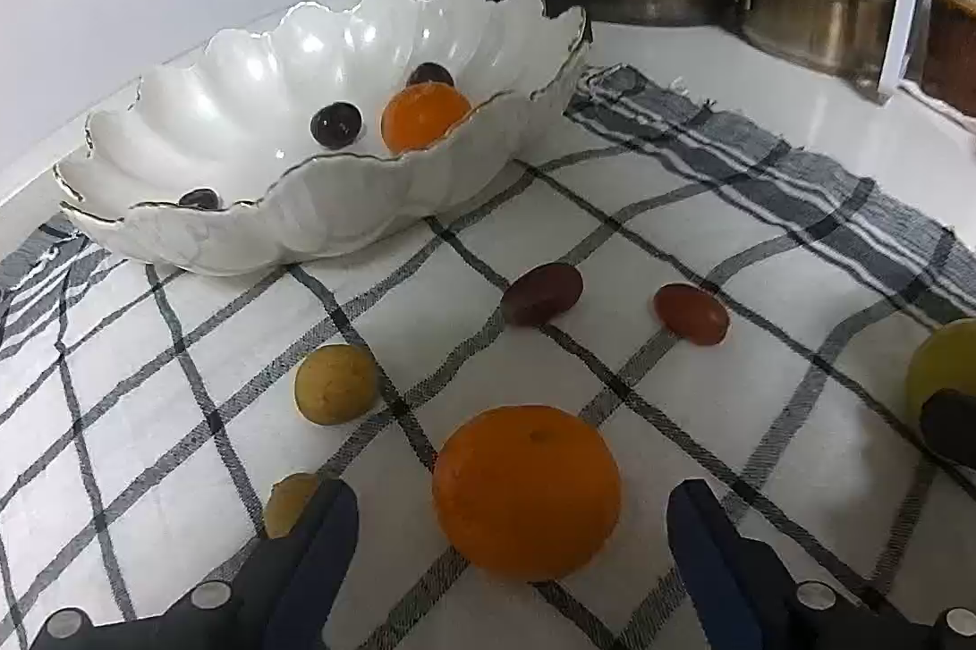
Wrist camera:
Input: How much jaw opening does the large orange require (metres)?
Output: 0.046 meters
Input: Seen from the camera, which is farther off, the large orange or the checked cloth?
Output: the checked cloth
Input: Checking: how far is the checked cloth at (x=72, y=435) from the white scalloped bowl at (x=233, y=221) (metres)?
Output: 0.125 meters
